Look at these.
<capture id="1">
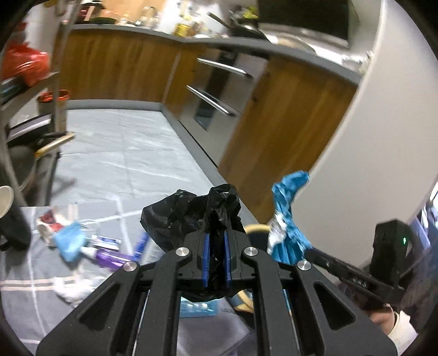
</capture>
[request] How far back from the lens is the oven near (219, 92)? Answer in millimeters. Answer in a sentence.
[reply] The distance from the camera to the oven near (219, 92) is 833 millimeters.
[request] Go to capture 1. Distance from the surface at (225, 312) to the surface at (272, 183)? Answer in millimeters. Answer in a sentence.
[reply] A straight line from the surface at (272, 183) to the surface at (225, 312) would be 491 millimeters long.
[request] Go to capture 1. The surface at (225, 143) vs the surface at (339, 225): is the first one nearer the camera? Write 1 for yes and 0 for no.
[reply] 0
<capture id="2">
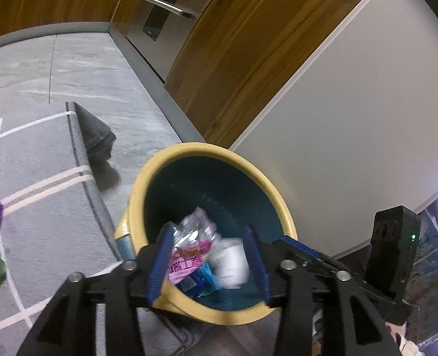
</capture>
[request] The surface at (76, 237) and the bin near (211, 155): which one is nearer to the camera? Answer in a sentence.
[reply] Of the two, the surface at (76, 237) and the bin near (211, 155), the one nearest the camera is the surface at (76, 237).
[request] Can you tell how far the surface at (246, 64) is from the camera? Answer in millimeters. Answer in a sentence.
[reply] From the viewpoint of this photo, the surface at (246, 64) is 418 millimeters away.
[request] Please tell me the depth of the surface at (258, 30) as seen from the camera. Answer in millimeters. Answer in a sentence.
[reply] In camera coordinates, the surface at (258, 30) has a depth of 361 millimeters.
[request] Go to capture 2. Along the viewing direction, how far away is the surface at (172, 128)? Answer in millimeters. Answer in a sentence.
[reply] The surface at (172, 128) has a depth from the camera of 686 millimeters.
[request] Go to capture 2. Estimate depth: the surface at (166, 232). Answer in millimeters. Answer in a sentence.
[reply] The scene depth at the surface at (166, 232) is 105 millimeters.
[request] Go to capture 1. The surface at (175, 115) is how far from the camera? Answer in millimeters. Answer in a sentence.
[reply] The depth of the surface at (175, 115) is 1288 millimeters.
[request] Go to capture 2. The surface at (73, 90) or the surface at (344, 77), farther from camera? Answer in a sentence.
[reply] Between the surface at (73, 90) and the surface at (344, 77), the one lying at greater depth is the surface at (73, 90).
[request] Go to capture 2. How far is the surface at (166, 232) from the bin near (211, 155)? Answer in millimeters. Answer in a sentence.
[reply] Measured point to point, the surface at (166, 232) and the bin near (211, 155) are 206 millimeters apart.
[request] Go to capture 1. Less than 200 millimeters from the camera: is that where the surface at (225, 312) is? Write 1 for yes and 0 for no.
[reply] 0
